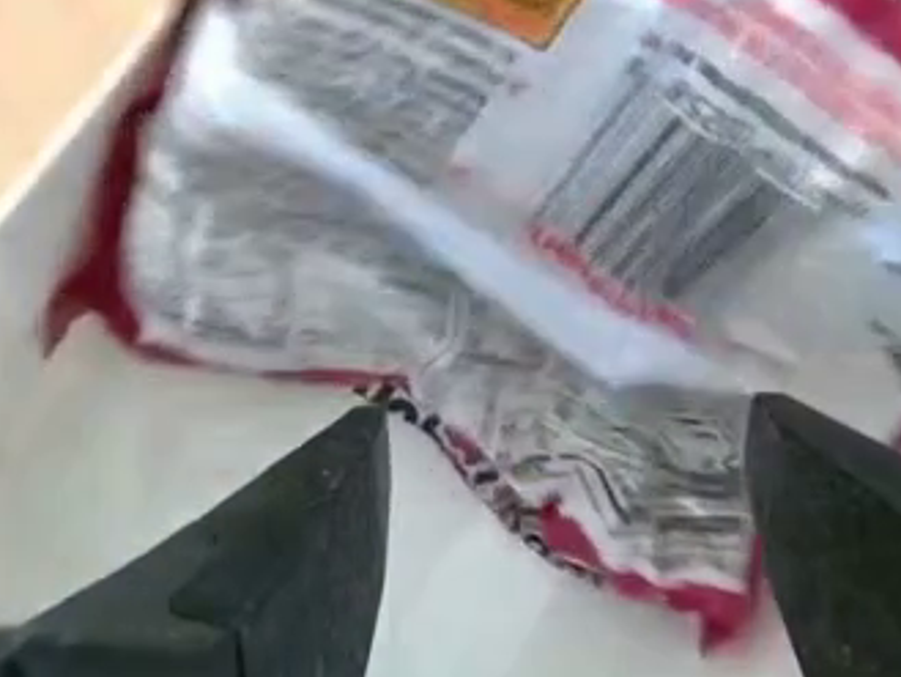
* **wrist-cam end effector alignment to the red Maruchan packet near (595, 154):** Right: 0.1 in, then up: 1.5 in.
